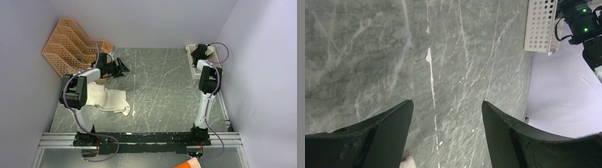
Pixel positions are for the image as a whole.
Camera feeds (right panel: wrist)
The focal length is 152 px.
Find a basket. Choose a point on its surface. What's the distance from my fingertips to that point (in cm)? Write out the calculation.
Where the fingertips would meet: pixel (446, 102), depth: about 14.9 cm
Basket: pixel (540, 28), depth: about 47.5 cm
Forward = object depth - fingertip depth = 47.5 - 14.9 = 32.6 cm
Right of the fingertips: about 28.2 cm
Down from the fingertips: about -19.6 cm
Distance = sqrt(forward^2 + right^2 + down^2) = sqrt(32.6^2 + 28.2^2 + (-19.6)^2) = 47.4 cm
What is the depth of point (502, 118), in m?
0.094
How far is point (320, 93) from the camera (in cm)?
13.7
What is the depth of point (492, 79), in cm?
40.1
